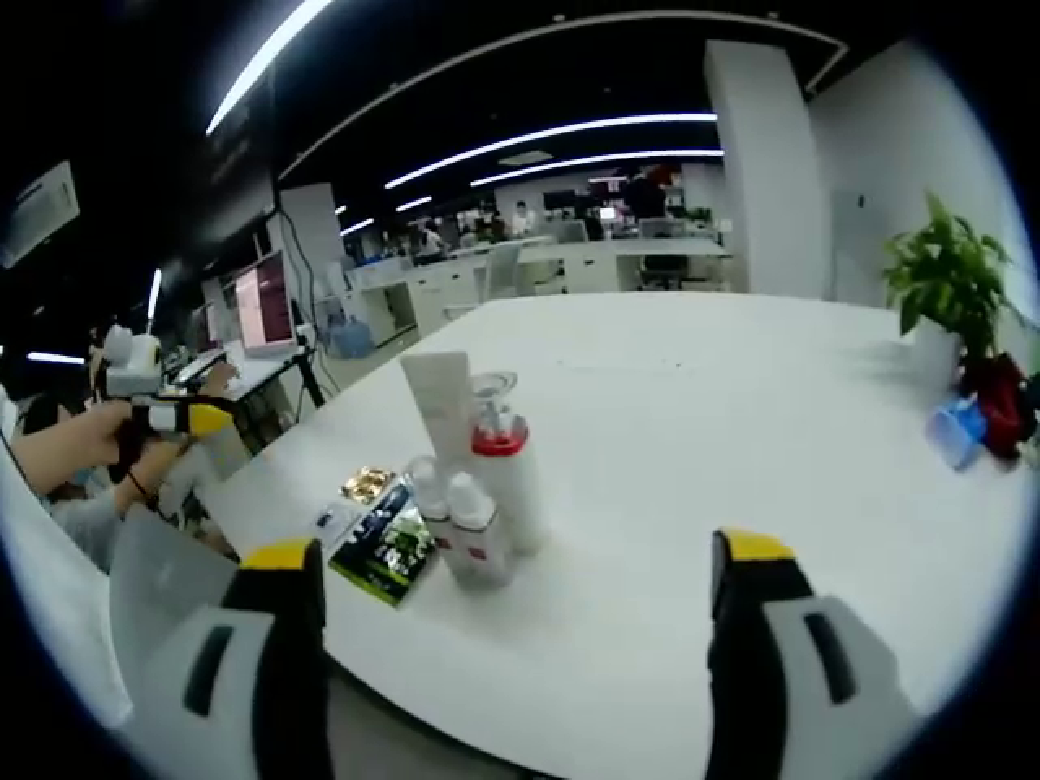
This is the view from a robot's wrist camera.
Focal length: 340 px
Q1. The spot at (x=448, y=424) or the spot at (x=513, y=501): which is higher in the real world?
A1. The spot at (x=448, y=424) is higher.

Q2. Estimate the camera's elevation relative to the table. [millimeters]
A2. The camera is at 261 millimeters.

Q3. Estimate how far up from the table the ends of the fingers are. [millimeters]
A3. I'd estimate 153 millimeters.

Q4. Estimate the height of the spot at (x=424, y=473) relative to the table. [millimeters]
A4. It's 116 millimeters up.

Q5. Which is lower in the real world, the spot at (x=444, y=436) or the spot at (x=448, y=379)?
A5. It's the spot at (x=444, y=436).

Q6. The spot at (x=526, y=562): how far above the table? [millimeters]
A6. Its height is 0 millimeters.

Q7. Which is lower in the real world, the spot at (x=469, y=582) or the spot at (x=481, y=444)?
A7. It's the spot at (x=469, y=582).

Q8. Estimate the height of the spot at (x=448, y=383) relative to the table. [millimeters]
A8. Its height is 163 millimeters.

